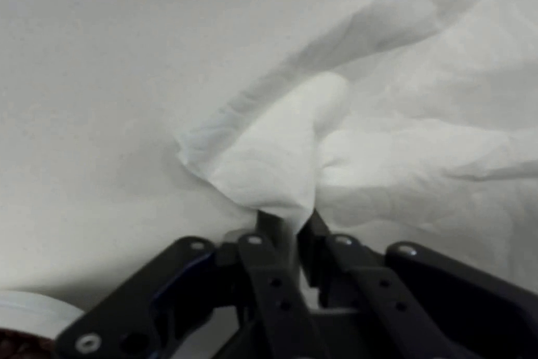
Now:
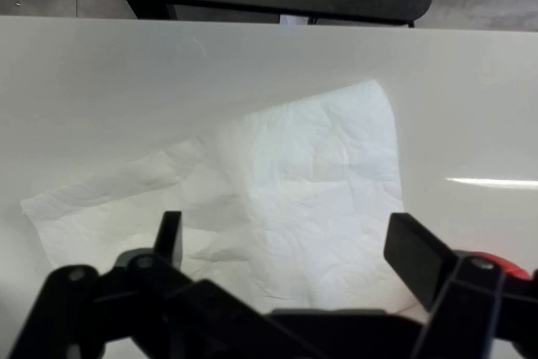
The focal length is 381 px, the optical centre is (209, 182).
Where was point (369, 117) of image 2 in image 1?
out of view
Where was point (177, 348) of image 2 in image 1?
on the gripper
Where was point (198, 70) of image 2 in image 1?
out of view
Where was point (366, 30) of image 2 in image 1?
out of view
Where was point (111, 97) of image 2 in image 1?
out of view
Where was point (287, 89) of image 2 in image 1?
out of view
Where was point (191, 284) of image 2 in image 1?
on the gripper
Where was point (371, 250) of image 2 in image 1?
out of view
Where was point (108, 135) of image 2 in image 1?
out of view
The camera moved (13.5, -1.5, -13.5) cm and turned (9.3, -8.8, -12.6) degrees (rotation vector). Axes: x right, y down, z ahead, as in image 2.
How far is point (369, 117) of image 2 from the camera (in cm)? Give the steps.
Match in image 1: out of view, so can't triangulate
Depth ≈ 28.2 cm
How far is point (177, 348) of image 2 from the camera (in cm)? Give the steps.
Match in image 1: it moves with the camera, so can't triangulate
Depth ≈ 9.8 cm
